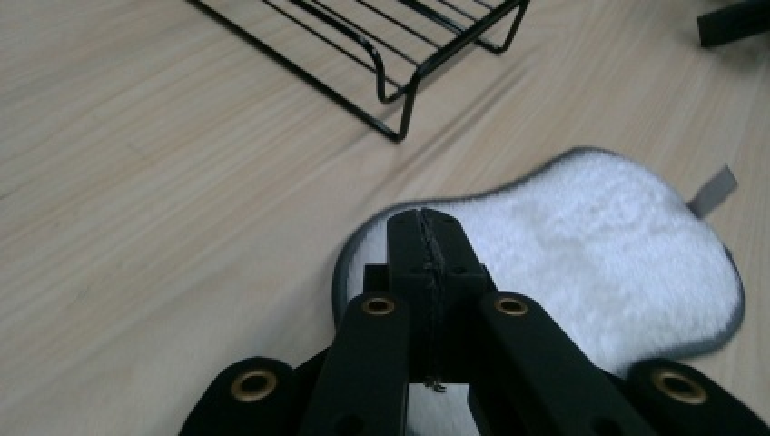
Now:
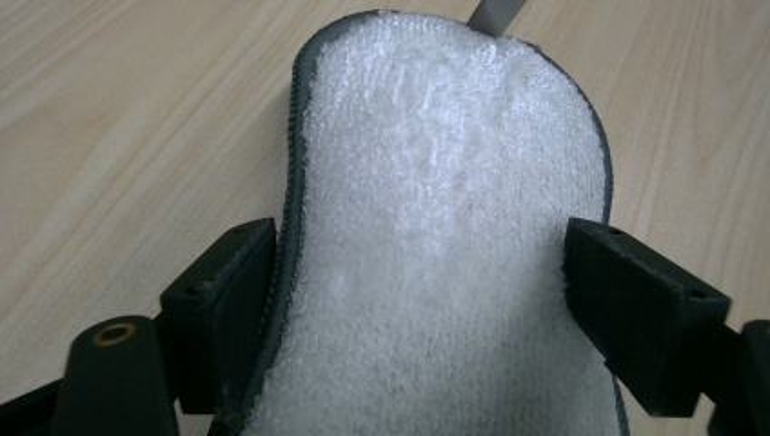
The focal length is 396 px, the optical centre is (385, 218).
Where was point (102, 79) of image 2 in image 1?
[274, 246]
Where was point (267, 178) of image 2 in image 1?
hidden
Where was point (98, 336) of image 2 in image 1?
on the gripper
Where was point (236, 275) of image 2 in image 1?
on the gripper
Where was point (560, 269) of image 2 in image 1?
out of view
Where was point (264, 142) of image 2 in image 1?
hidden
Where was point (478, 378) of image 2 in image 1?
out of view
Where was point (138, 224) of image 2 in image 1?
hidden
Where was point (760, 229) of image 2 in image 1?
out of view
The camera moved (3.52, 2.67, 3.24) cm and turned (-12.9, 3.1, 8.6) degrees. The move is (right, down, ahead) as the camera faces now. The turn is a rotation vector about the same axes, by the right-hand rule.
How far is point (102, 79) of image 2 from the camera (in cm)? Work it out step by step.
In image 1: (274, 246)
Lens distortion: small
Without the rotation = (274, 246) rotated by (12.9, -3.1, -8.6) degrees = (249, 175)
Parallax in x = 249 − 102 = 147 px
Pixels from centre = 249 − 385 = -136 px
Depth = (focal length × move right − pixels from centre × move ahead) ÷ parallax = (396 × 3.52 − (-136) × 3.24) ÷ 147 = (1393.92 − (-440.64)) ÷ 147 = 1834.56 ÷ 147 = 12.5 cm
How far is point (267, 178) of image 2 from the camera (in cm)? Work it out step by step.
In image 1: hidden, so can't triangulate
Estimated depth ≈ 11.7 cm
